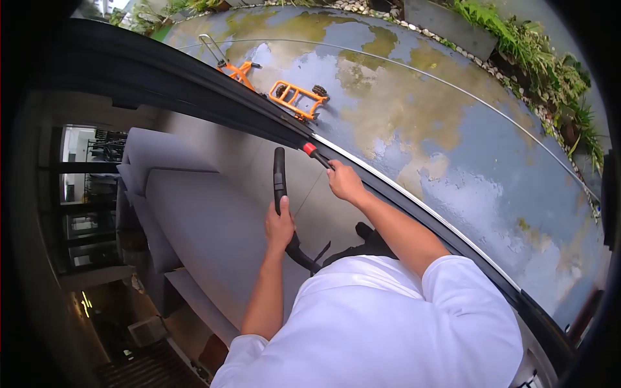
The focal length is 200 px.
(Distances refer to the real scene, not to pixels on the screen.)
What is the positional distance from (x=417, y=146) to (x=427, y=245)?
4.183 feet

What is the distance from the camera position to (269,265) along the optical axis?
416 mm

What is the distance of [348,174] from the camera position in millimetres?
476

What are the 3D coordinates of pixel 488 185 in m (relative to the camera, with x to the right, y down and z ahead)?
(1.435, -0.120, 1.160)

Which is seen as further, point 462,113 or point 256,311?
point 462,113

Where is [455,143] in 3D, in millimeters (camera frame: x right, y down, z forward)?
(1140, -453, 1259)

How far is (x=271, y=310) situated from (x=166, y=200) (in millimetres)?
1363

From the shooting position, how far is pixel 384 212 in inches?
16.09

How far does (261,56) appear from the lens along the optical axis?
1857mm

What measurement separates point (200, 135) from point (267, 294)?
176.7cm

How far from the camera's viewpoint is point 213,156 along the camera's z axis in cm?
169.7

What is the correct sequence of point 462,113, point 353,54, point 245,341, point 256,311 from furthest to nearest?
1. point 353,54
2. point 462,113
3. point 256,311
4. point 245,341

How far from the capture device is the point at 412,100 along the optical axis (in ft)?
4.393

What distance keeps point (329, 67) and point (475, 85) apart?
1.414 meters

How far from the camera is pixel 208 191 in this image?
1586 mm

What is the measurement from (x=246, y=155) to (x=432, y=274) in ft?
6.247

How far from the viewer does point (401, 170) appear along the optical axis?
1404mm

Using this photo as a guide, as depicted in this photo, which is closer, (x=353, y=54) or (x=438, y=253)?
(x=438, y=253)

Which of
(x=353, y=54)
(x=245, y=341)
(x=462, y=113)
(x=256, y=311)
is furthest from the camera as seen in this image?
(x=353, y=54)

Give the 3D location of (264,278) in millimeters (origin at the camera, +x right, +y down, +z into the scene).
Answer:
(-110, 173, 406)

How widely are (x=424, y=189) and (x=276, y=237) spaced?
51.05 inches

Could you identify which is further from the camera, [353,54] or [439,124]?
[353,54]

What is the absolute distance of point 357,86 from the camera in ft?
4.915
